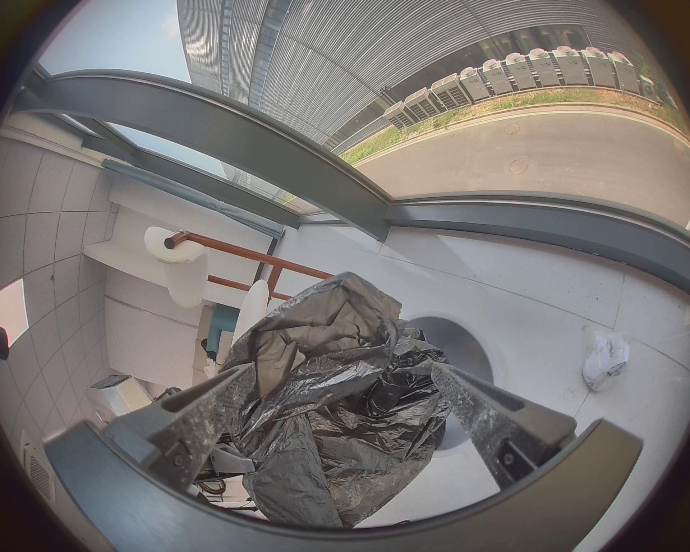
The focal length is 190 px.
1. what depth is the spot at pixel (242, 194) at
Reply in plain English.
5.6 feet, roughly.
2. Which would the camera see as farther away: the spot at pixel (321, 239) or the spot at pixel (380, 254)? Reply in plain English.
The spot at pixel (321, 239) is deeper.
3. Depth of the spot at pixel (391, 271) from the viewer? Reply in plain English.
Maybe 2.3 feet.
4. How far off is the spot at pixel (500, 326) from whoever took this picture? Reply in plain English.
The depth is 1.1 feet.
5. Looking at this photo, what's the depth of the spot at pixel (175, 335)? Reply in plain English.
Depth: 9.2 feet.
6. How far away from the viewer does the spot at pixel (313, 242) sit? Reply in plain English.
Depth: 5.0 feet.
